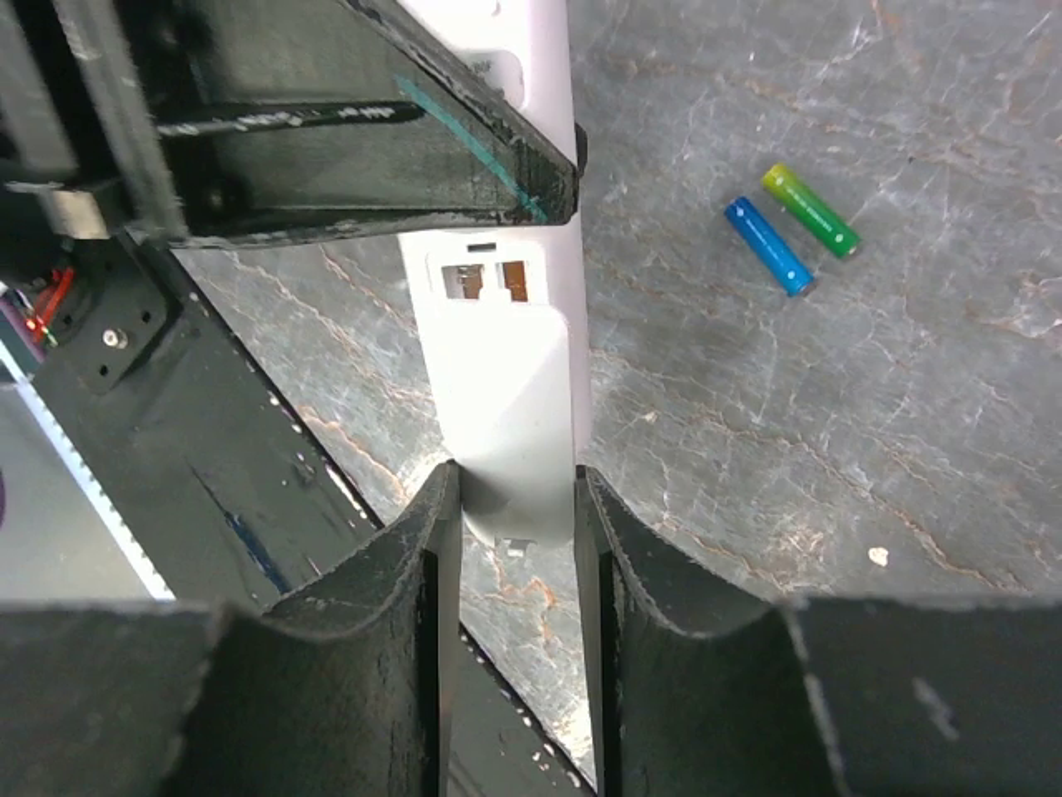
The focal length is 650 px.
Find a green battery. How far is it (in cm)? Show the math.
Position in the image: (784, 183)
Edge pixels: (770, 172), (853, 251)
Apparent span = √((853 − 770)² + (251 − 172)²) = 115 px
Physical span ≈ 4.2 cm
Depth = focal length × physical span / apparent span = 650 × 4.2 / 115 = 23.7 cm
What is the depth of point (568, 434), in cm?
13.2
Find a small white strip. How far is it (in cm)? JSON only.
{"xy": [126, 543], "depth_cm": 34.6}
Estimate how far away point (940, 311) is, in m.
0.233
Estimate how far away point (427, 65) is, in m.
0.120
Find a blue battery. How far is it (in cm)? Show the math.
Position in the image: (765, 241)
Edge pixels: (732, 204), (806, 292)
Apparent span = √((806 − 732)² + (292 − 204)²) = 115 px
Physical span ≈ 4.3 cm
Depth = focal length × physical span / apparent span = 650 × 4.3 / 115 = 24.3 cm
